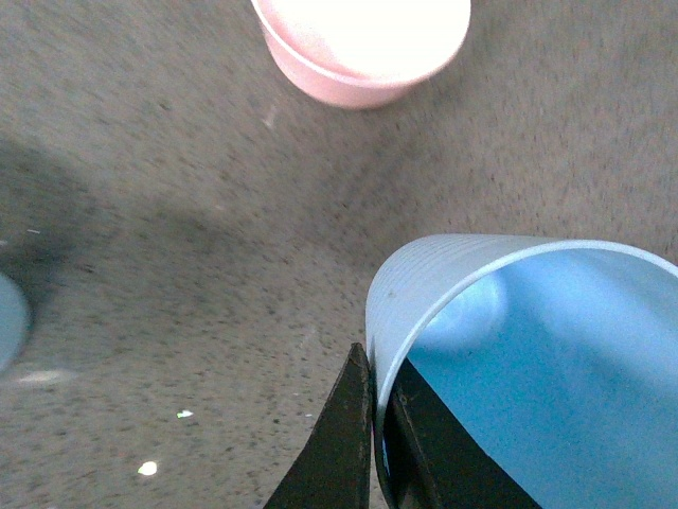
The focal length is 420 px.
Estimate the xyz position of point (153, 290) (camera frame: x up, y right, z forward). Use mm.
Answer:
(-15, -94, 211)

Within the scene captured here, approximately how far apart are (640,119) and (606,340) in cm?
25.1

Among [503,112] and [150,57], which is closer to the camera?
[150,57]

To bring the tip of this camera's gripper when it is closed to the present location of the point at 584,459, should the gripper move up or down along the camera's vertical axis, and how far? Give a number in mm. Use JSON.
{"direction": "down", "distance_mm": 35}

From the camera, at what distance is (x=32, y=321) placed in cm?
19.8

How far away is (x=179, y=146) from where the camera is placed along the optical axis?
0.745 feet

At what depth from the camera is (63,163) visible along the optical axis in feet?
0.701

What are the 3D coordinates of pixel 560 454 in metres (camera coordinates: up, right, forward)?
(-0.058, 0.066, 0.125)

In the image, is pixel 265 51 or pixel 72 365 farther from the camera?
pixel 265 51

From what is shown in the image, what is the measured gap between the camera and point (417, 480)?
6.8 centimetres

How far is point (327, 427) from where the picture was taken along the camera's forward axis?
0.071 metres

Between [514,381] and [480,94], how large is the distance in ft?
0.640

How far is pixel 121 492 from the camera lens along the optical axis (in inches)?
7.59

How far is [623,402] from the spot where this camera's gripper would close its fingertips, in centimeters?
7.7

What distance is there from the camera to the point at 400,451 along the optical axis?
0.077 meters

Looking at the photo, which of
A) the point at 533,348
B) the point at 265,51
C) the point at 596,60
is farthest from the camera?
the point at 596,60

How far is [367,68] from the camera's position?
0.255 metres

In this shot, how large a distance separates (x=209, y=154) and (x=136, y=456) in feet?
0.511

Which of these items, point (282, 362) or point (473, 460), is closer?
point (473, 460)

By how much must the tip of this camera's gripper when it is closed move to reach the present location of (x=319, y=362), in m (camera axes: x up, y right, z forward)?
(-0.031, -0.018, 0.121)

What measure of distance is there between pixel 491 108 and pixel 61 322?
0.899ft

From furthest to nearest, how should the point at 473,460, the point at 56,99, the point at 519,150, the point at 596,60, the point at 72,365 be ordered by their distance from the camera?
the point at 596,60 → the point at 519,150 → the point at 56,99 → the point at 72,365 → the point at 473,460

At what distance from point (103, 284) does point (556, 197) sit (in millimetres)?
269

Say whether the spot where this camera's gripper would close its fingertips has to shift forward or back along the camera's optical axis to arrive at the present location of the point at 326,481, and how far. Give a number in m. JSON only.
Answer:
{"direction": "back", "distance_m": 0.040}

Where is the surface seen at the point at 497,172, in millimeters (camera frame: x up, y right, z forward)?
(55, 99, 265)

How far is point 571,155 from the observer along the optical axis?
279 mm

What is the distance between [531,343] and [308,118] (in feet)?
0.556
